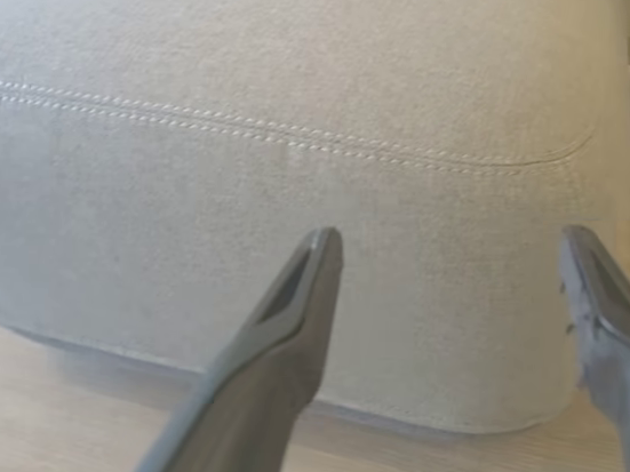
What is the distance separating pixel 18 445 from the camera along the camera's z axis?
0.610 meters

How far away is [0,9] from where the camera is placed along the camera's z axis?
0.437 meters

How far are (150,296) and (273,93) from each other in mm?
182

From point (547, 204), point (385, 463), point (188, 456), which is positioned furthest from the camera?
point (385, 463)

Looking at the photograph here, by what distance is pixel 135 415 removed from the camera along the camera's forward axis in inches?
24.09

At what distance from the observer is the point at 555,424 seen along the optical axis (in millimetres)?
531

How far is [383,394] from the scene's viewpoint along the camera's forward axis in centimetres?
41.6

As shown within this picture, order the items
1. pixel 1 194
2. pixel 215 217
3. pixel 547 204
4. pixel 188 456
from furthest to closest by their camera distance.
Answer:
pixel 1 194 > pixel 215 217 > pixel 547 204 > pixel 188 456

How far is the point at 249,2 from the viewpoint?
394mm

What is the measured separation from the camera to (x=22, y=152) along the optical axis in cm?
40.4

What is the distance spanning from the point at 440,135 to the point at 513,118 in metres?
0.045

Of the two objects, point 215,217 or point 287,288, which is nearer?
point 287,288

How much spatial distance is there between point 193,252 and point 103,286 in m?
0.098

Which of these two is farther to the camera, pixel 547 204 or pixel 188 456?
pixel 547 204

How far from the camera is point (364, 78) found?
33.1 cm

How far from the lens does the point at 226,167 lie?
346 millimetres

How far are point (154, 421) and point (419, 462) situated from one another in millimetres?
253

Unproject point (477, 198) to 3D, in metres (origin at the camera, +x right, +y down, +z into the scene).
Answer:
(0.087, -0.020, 0.299)

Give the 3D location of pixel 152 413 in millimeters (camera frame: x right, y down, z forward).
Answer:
(-149, 167, 612)

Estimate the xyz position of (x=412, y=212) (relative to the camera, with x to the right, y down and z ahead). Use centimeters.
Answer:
(5.3, -1.3, 31.1)

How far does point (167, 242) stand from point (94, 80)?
10.9 cm

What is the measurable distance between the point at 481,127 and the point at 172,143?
18.1 centimetres

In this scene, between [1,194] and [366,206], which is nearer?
[366,206]
